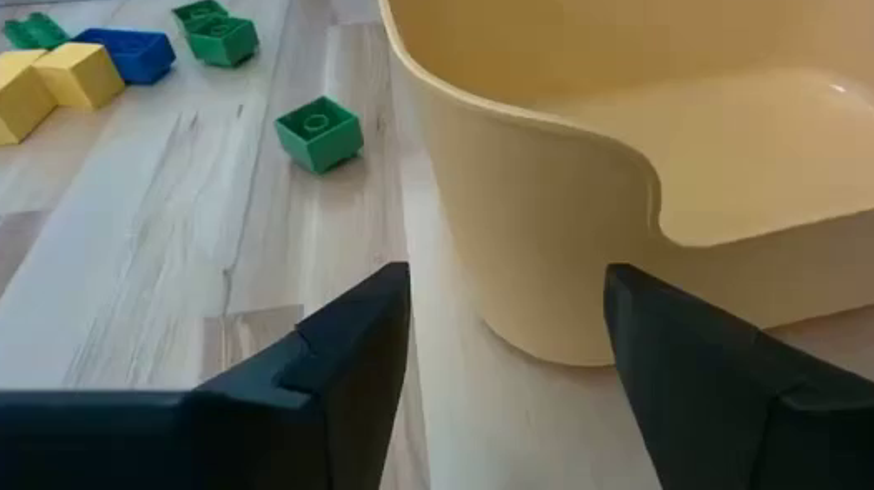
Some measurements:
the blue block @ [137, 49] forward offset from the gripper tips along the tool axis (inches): 9.4
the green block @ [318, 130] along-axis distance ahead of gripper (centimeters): 15.0
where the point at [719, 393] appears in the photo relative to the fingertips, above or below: below
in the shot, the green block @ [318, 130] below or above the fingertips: above
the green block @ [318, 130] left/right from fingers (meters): left: 0.078
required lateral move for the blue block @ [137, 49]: left
